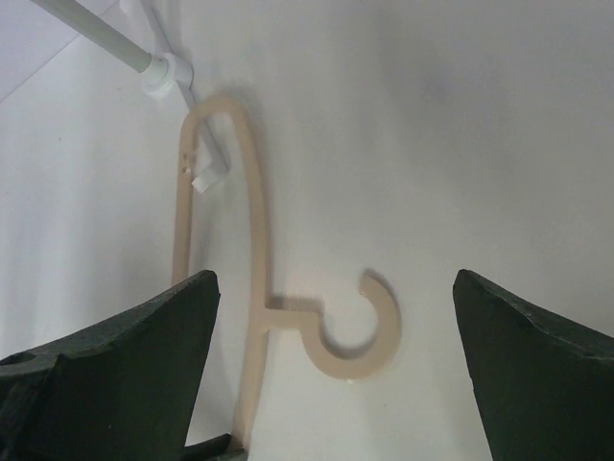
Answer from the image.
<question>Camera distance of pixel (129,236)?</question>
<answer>19.2 in</answer>
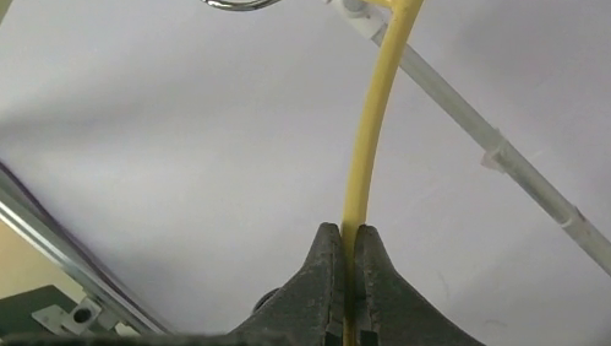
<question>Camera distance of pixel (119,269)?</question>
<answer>35.6 in</answer>
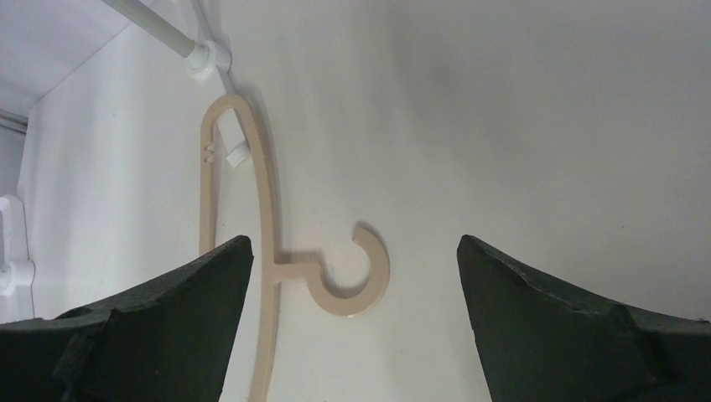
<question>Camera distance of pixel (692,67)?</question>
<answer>9.6 in</answer>
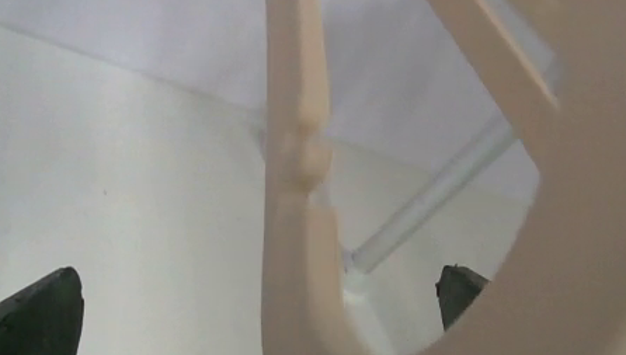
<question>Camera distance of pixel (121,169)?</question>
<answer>22.2 in</answer>
